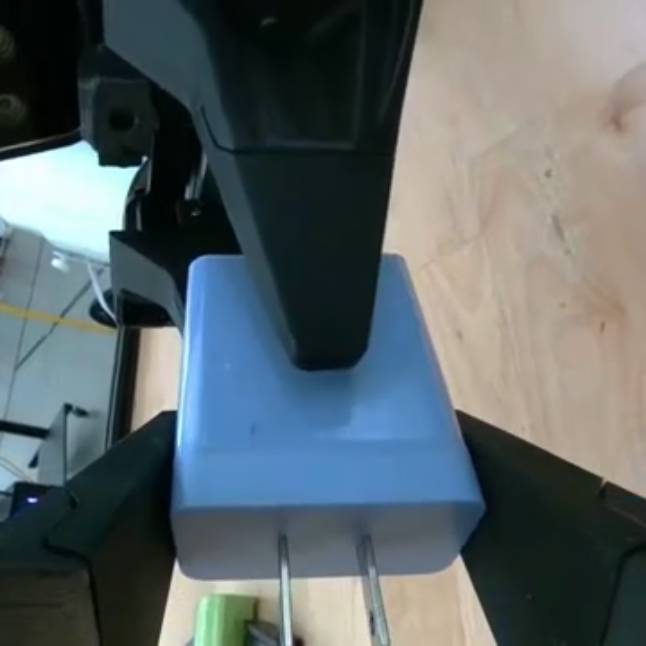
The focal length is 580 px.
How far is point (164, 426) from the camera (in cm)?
9.7
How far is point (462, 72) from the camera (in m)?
0.312
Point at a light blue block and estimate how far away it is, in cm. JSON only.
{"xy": [323, 456], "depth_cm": 8.1}
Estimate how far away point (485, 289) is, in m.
0.262
